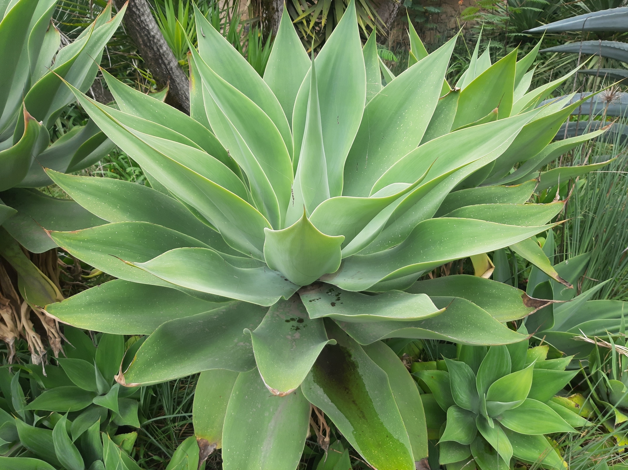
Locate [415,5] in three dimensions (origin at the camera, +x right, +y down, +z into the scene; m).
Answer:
(1.80, -4.07, 7.07)

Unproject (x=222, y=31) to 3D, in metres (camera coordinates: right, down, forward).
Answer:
(-0.84, -1.86, 3.63)

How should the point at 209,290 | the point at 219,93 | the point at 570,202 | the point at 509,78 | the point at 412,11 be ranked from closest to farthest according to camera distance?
the point at 209,290
the point at 219,93
the point at 509,78
the point at 570,202
the point at 412,11

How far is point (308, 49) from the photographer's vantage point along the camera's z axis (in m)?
4.40

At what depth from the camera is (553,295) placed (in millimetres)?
1123

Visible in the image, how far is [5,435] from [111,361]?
0.26m

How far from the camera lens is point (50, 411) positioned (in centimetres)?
103

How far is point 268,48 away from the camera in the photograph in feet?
9.49

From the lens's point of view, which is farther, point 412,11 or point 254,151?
point 412,11

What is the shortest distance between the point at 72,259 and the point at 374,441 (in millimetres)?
1199

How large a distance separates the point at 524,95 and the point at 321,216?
1.05 metres

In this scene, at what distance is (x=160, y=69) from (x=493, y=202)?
194 centimetres

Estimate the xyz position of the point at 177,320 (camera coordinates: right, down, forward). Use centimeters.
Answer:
(-26, 16, 75)

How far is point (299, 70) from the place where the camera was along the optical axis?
1.05 metres

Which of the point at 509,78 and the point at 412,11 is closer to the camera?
the point at 509,78

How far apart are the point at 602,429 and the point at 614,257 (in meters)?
0.60

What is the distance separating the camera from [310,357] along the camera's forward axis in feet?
2.14

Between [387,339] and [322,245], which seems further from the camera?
[387,339]

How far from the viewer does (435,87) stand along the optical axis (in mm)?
897

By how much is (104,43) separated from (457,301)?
106cm

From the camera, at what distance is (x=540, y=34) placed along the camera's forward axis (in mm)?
4320

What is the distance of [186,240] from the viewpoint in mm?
855

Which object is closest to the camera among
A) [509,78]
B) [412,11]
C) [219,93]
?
[219,93]
